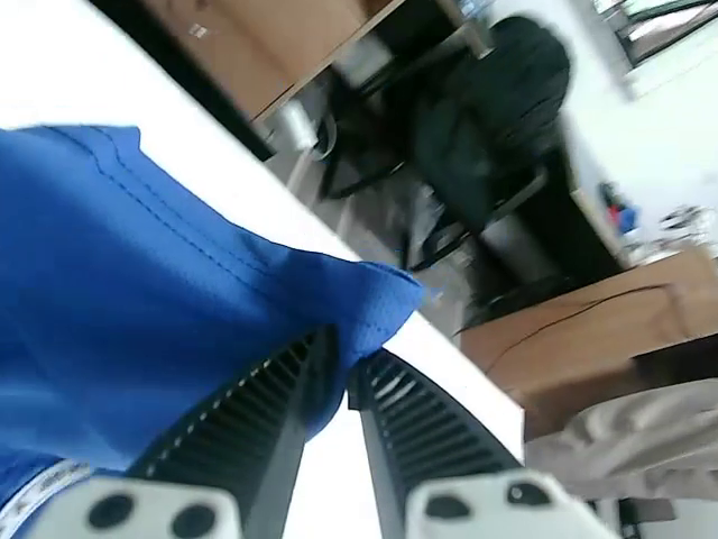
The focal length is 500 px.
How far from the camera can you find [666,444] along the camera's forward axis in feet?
5.00

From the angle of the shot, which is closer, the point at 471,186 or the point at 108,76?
the point at 108,76

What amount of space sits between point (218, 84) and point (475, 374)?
761 millimetres

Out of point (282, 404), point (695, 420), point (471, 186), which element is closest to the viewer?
point (282, 404)

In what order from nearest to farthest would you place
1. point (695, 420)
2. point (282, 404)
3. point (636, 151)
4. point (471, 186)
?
point (282, 404) → point (695, 420) → point (471, 186) → point (636, 151)

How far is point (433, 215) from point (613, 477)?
3.949 feet

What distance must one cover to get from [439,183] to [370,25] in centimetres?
64.0

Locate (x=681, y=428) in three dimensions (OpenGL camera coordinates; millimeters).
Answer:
(939, -476, -1524)

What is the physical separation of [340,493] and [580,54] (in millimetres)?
2322

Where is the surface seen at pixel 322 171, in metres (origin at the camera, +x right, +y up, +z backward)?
(-0.164, 0.349, -1.786)

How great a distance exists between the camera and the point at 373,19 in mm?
1148

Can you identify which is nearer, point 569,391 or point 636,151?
point 569,391

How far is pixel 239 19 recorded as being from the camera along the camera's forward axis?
1.18m

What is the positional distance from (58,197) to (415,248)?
1.95 metres

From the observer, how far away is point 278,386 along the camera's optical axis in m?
0.11

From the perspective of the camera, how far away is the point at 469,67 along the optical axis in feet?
5.97

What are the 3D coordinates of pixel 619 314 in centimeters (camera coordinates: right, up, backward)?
(90.1, -16.2, -182.5)

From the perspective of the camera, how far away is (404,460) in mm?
89

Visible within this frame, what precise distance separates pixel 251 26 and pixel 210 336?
1209mm

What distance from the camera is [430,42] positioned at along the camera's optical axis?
1.85m

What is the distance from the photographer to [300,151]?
173.3 centimetres

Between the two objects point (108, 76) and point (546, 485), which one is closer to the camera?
point (546, 485)

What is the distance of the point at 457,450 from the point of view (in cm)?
9.1
